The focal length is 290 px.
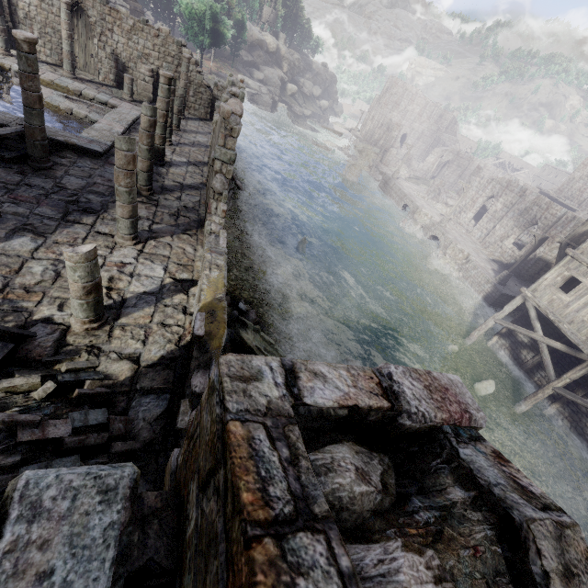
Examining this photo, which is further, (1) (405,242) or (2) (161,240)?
(1) (405,242)

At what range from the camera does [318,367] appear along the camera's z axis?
1.37 meters

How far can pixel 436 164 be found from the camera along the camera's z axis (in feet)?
172

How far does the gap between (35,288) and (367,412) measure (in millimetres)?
9096

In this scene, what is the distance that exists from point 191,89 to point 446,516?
96.4ft

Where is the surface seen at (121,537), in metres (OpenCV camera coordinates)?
(-0.71, 1.01, 1.22)

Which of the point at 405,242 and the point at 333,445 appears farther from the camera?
the point at 405,242

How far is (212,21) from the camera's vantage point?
49812mm

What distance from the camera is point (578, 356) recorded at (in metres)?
14.2

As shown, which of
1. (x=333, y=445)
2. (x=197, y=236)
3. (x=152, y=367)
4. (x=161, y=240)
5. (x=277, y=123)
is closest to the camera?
(x=333, y=445)

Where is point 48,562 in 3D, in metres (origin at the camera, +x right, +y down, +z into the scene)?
(-0.92, 1.00, 1.10)

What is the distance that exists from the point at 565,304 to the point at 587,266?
6.75 ft

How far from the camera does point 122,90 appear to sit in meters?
22.3

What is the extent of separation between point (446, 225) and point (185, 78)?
27920mm

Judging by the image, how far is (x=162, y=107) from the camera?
1315 cm

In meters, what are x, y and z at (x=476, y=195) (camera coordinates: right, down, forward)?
(21.81, -11.81, 35.16)

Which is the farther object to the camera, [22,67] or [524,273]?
[524,273]

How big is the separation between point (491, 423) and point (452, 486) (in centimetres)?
1724

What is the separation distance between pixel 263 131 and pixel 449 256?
31443 millimetres

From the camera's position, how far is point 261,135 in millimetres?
40781

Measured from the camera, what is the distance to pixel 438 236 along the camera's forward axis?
103ft

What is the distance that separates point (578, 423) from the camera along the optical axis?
15.4 metres

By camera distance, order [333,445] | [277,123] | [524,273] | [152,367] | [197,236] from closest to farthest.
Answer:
[333,445] → [152,367] → [197,236] → [524,273] → [277,123]
